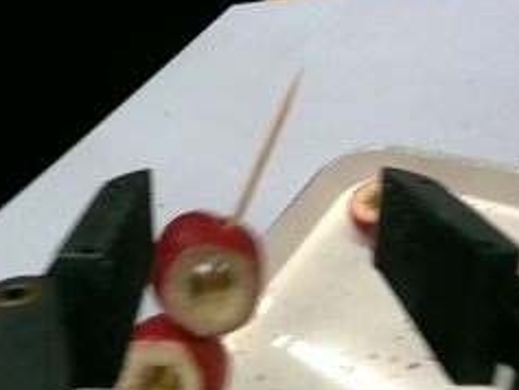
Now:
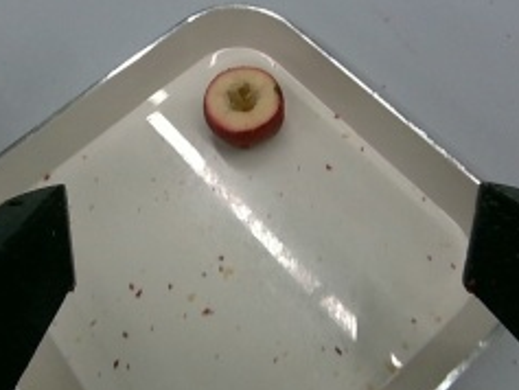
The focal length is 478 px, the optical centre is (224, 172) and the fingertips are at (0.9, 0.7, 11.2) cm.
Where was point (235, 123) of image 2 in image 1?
[374, 216]
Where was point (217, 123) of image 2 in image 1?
[362, 220]
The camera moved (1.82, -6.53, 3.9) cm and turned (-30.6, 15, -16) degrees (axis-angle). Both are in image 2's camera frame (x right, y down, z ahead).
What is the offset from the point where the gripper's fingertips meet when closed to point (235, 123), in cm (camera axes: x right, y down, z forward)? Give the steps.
In image 1: (374, 216)
Lens distortion: small
Corrected for the turn = (374, 216) rotated by (30.6, -15, 16) degrees = (268, -23)
Parallax in y = -23 - 123 = -146 px
Pixels from centre = -23 - 172 = -195 px
Depth = (focal length * move down - pixels from centre * move ahead) / parallax = (478 * (-6.53) - (-195) * 3.9) / (-146) = (-3121.34 - (-760.5)) / (-146) = -2360.84 / (-146) = 16.2 cm
Right of the camera = (x - centre x) * depth / focal length = (235 - 224) * 16.2 / 478 = 0.4 cm
Down from the camera = (y - centre y) * depth / focal length = (123 - 172) * 16.2 / 478 = -1.7 cm
From the fingertips = (right, down, depth) - fingertips = (0.4, -1.7, 16.2) - (0.9, 0.7, 11.2) = (-0.5, -2.4, 5.0) cm
Between the fingers? no
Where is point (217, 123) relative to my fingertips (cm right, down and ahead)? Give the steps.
In image 1: (362, 220)
Lens distortion: small
Corrected for the turn = (362, 220) rotated by (30.6, -15, 16) degrees = (256, -23)
Parallax in y = -23 - 123 = -146 px
Pixels from centre = -23 - 172 = -195 px
Depth = (focal length * move down - pixels from centre * move ahead) / parallax = (478 * (-6.53) - (-195) * 3.9) / (-146) = (-3121.34 - (-760.5)) / (-146) = -2360.84 / (-146) = 16.2 cm
Right of the camera = (x - centre x) * depth / focal length = (217 - 224) * 16.2 / 478 = -0.2 cm
Down from the camera = (y - centre y) * depth / focal length = (123 - 172) * 16.2 / 478 = -1.7 cm
From the fingertips = (right, down, depth) - fingertips = (-0.2, -1.7, 16.2) - (0.9, 0.7, 11.2) = (-1.1, -2.4, 5.0) cm
Between the fingers? no
